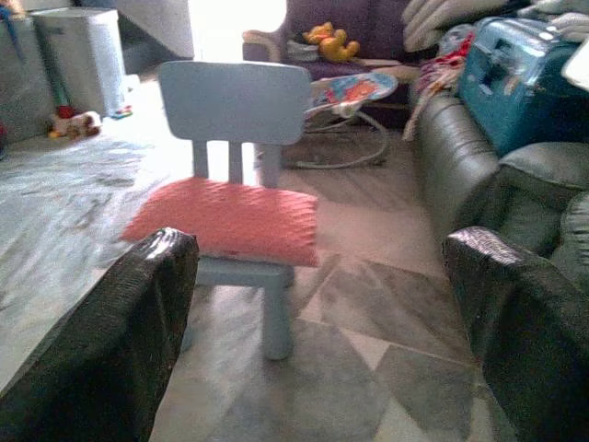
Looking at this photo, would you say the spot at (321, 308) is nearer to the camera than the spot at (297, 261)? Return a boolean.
false
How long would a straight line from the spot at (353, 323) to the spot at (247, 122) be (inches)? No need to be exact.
They're about 23 inches apart.
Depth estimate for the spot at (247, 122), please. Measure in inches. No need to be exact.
Around 35 inches.
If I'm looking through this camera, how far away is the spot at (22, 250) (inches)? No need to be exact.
Its depth is about 47 inches.
